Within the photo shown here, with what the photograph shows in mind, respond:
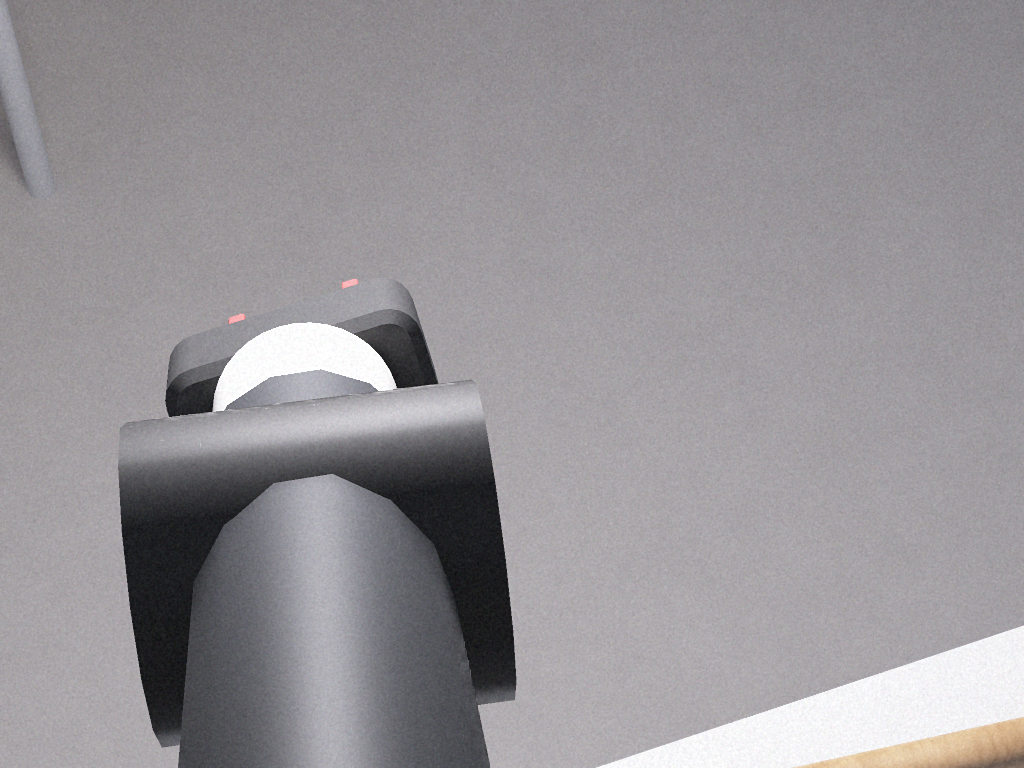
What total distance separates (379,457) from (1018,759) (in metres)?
0.56

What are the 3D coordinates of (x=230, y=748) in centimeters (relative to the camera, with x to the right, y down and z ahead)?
(-5.9, 7.6, 48.2)

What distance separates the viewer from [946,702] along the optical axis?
113.6cm

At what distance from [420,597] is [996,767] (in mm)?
599

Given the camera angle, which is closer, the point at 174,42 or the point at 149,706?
the point at 149,706

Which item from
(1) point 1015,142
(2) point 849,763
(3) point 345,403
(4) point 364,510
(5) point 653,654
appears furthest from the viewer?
(1) point 1015,142

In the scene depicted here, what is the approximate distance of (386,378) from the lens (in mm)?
771

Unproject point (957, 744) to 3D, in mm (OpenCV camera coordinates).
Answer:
(211, 170, 1095)

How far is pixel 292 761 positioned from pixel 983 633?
5.471 feet

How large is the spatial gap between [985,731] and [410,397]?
1.771ft

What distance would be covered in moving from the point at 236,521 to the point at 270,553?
0.139 ft

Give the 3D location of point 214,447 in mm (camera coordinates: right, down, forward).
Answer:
(-82, 17, 635)

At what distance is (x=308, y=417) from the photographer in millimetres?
646

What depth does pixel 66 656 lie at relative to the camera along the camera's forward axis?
2055mm

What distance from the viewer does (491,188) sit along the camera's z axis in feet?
7.75

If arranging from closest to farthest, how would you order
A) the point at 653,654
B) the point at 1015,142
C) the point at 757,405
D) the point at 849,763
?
the point at 849,763 < the point at 653,654 < the point at 757,405 < the point at 1015,142

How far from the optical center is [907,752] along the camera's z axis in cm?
109.3

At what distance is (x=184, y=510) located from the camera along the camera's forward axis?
622mm

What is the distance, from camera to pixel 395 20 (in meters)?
2.50

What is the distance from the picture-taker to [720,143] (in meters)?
2.39

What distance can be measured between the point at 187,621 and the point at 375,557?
2.78 inches

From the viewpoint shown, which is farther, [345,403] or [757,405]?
[757,405]
